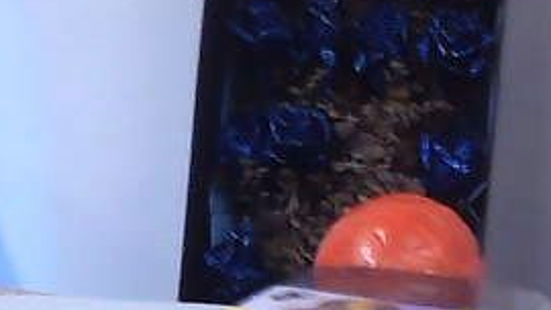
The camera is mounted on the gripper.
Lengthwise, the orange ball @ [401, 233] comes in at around 6.2 cm.
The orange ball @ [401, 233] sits 39.2 cm from the camera.
